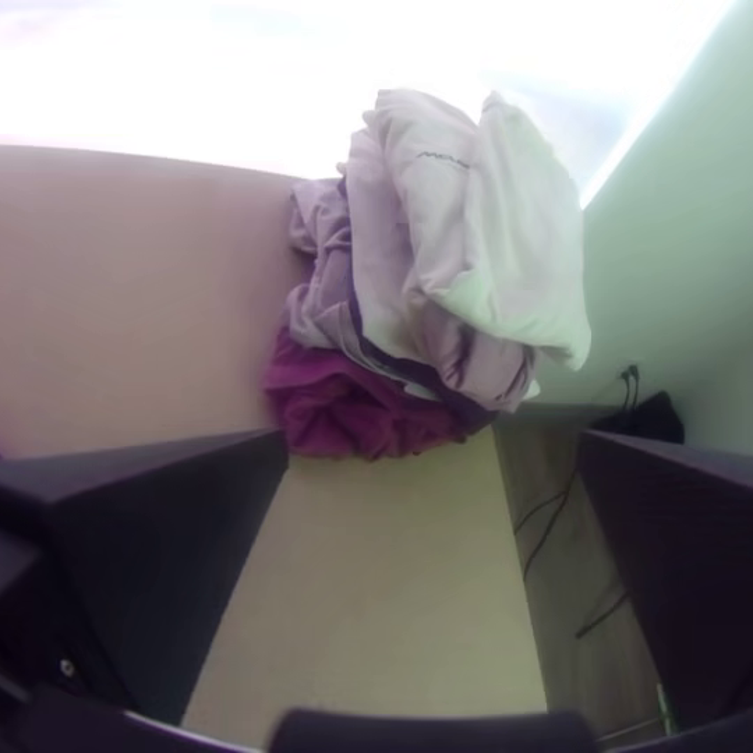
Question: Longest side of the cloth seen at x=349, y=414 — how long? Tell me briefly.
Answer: 147mm.

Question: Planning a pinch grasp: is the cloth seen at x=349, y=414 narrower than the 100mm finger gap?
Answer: Yep.

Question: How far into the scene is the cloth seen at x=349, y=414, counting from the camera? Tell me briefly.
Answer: Close to 382mm.

